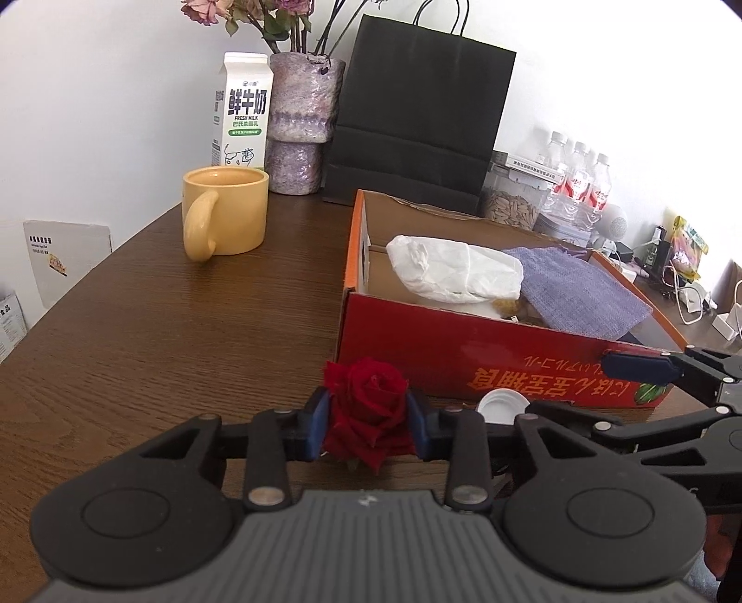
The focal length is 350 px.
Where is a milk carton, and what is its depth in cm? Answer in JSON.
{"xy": [246, 76], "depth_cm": 38.5}
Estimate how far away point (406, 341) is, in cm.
19.5
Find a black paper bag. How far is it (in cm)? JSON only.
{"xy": [423, 95], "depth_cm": 45.4}
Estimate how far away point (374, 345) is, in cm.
19.8
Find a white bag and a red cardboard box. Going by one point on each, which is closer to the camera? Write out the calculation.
White bag: at (444, 271), depth ≈ 25.3 cm
Red cardboard box: at (449, 355), depth ≈ 20.0 cm
Compare the depths: 20.0 < 25.3
Answer: red cardboard box
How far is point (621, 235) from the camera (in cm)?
60.2
